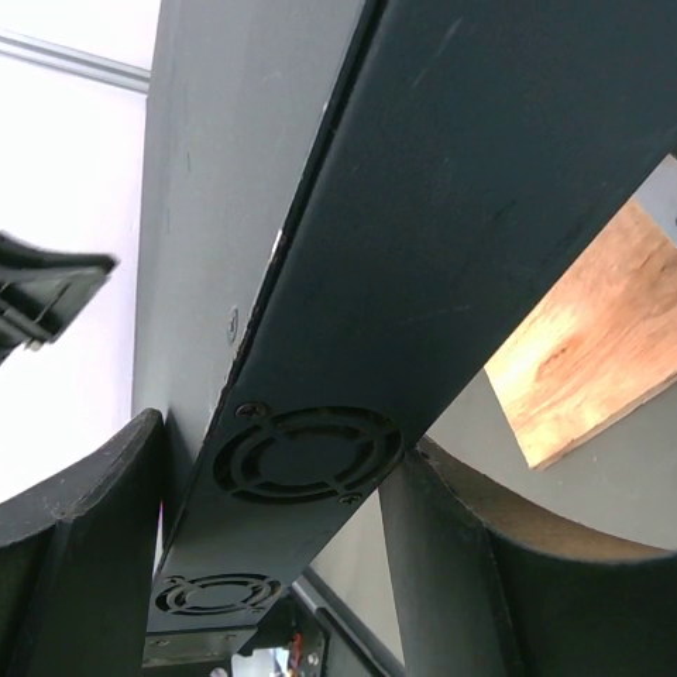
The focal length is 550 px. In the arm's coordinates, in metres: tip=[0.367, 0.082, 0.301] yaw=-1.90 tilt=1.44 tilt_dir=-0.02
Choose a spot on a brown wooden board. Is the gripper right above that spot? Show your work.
Brown wooden board: at (645, 309)
Where the gripper would land: (278, 418)
Error right in the image ~ -0.053 m (measured parallel to the ground, though from here the point appears right of the landing spot)
Error up in the image ~ 0.108 m
Image right, in the arm's axes = (cos(yaw), sin(yaw)) = (cos(-1.90), sin(-1.90)) = (-0.323, -0.946)
Image up, in the arm's axes = (-sin(yaw), cos(yaw)) = (0.946, -0.323)
Move = error right * image right + error up * image up = -0.053 * (-0.323, -0.946) + 0.108 * (0.946, -0.323) = (0.119, 0.015) m
New position = tip + move = (0.367, 0.082) + (0.119, 0.015) = (0.486, 0.097) m
Length of the move = sqrt(0.119**2 + 0.015**2) = 0.120 m
Lined up (within 0.02 m)? 0.120 >= 0.02, so no
